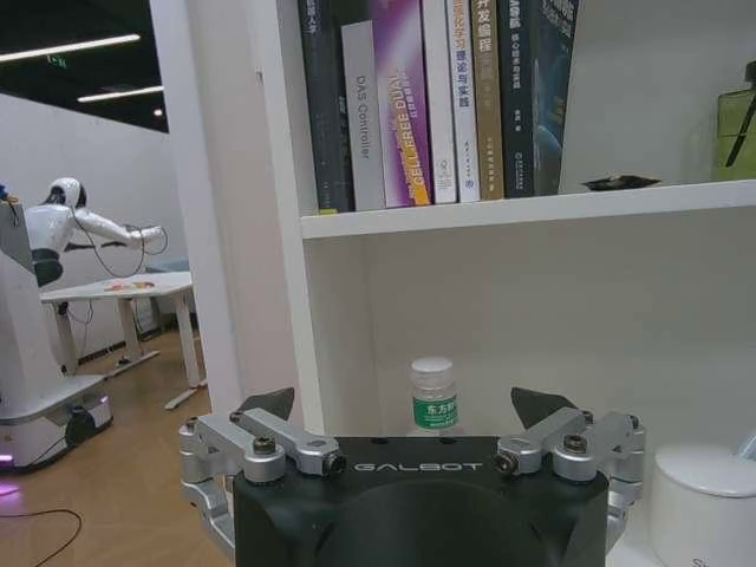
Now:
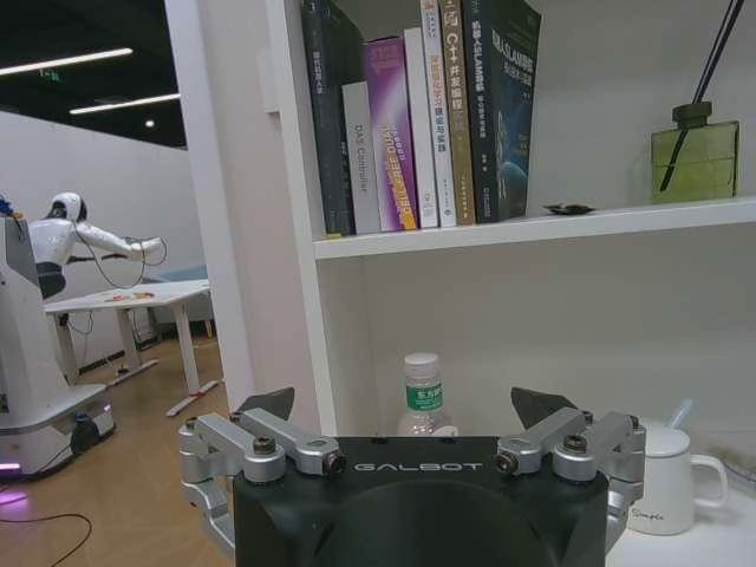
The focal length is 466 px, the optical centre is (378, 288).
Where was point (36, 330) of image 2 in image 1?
[30, 318]
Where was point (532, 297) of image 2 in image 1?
[562, 292]
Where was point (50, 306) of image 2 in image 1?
[46, 294]
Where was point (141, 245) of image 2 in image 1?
[140, 233]
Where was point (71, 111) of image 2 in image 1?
[79, 99]
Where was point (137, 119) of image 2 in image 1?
[145, 109]
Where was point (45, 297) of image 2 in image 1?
[41, 284]
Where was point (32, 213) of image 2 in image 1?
[30, 198]
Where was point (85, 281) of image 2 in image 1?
[84, 270]
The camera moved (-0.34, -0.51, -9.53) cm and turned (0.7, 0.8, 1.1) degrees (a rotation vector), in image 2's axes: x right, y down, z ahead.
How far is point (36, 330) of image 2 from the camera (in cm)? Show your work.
Match in image 1: (30, 318)
Lens distortion: small
With the camera's turn undone = (30, 318) rotated by (-0.7, -0.8, -1.1) degrees = (20, 331)
Parallax in x = 20 - 36 = -16 px
Pixels from centre = 20 - 378 = -358 px
Depth = (focal length * move right - pixels from centre * move ahead) / parallax = (466 * (-0.34) - (-358) * (-9.53)) / (-16) = (-158.44 - 3411.74) / (-16) = -3570.18 / (-16) = 223.1 cm
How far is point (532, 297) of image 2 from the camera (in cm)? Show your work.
Match in image 1: (562, 292)
Lens distortion: small
With the camera's turn undone = (562, 292) rotated by (-0.7, -0.8, -1.1) degrees = (555, 294)
Parallax in x = 555 - 532 = 23 px
Pixels from centre = 555 - 378 = 177 px
Depth = (focal length * move right - pixels from centre * move ahead) / parallax = (466 * (-0.34) - 177 * (-9.53)) / 23 = (-158.44 - (-1686.81)) / 23 = 1528.37 / 23 = 66.5 cm
